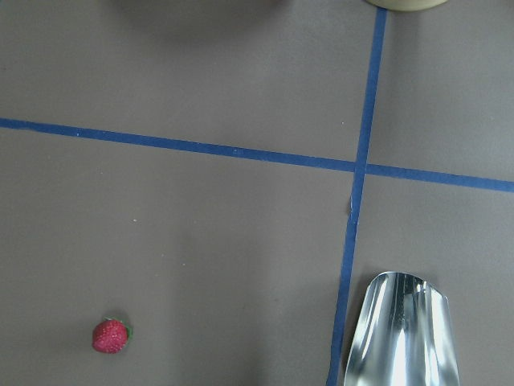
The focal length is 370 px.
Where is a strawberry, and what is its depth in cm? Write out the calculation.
Location: (110, 334)
Endpoints: (95, 326), (125, 345)
Span in the image = √((125 - 95)² + (345 - 326)²) = 36 px
Real span ≈ 3.3 cm
Distance from the camera = focal length · real span / span in the image = 370 · 3.3 / 36 = 33.9 cm
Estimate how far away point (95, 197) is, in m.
0.378
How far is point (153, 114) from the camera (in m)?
0.376
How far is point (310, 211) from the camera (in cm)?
36.0
